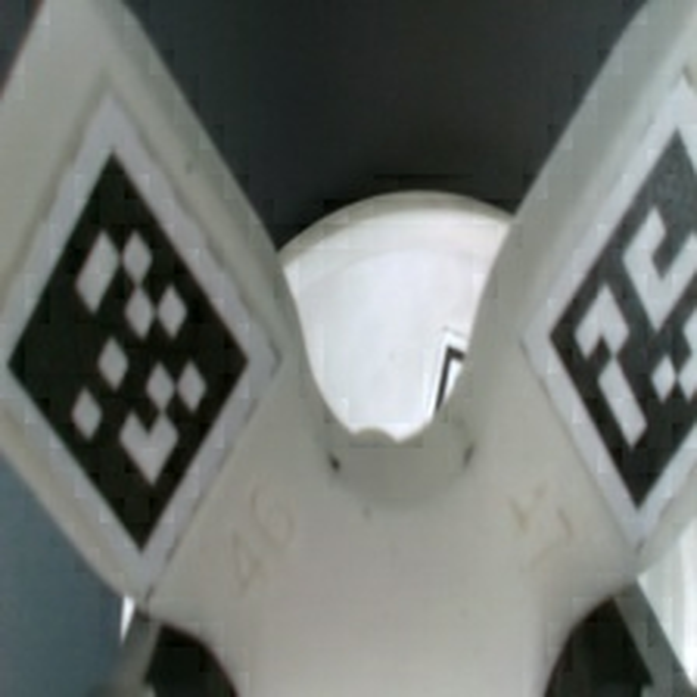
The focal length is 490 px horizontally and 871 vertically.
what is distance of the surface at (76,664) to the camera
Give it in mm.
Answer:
About 179mm
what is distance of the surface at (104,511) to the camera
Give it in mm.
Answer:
About 63mm
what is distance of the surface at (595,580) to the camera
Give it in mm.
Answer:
About 69mm
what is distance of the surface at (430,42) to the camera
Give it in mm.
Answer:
About 148mm
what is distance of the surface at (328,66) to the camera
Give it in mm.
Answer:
About 147mm
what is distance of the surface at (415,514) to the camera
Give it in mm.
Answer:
About 66mm
